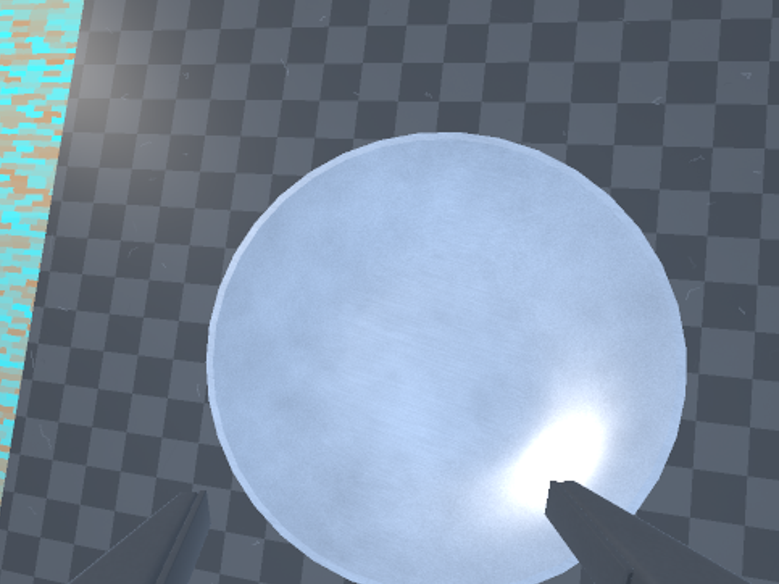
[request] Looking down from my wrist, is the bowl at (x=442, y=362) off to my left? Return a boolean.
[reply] false
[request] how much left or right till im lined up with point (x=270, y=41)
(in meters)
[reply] 0.042 meters to the left
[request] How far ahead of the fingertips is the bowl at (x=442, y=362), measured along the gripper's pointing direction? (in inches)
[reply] 4.1 inches
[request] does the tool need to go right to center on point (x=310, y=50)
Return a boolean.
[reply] false
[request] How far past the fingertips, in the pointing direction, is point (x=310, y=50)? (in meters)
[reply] 0.183 meters
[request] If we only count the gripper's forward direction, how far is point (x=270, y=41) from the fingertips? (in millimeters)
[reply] 190 millimeters
